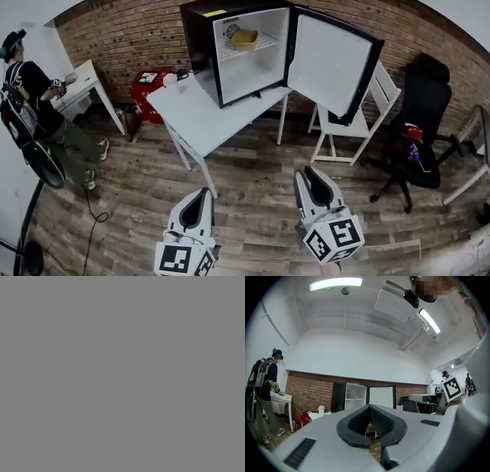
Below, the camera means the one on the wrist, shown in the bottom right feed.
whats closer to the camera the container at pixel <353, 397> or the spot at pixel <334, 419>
The spot at pixel <334, 419>.
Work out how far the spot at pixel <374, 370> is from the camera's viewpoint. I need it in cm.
147.0 cm.
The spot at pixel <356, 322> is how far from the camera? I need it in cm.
148.3 cm.
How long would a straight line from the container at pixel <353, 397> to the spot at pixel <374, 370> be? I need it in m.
0.915 m.
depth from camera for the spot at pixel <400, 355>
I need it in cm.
196.9 cm.
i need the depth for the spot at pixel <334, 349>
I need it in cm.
134.4 cm.
